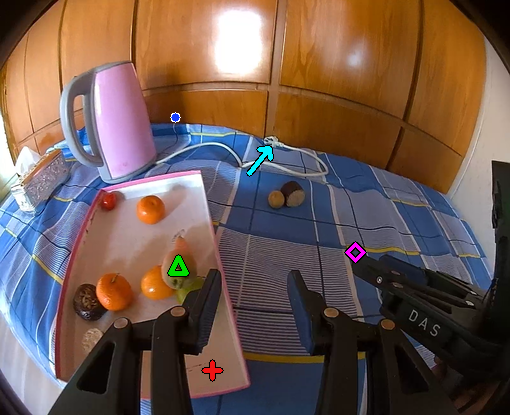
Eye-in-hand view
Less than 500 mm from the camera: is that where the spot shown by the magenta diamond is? Yes
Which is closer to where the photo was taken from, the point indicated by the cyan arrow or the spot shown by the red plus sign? The spot shown by the red plus sign
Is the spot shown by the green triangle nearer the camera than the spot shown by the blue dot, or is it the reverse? The spot shown by the green triangle
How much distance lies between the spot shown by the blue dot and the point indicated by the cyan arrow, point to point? 269 mm
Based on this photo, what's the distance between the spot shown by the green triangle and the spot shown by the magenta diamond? 229 mm
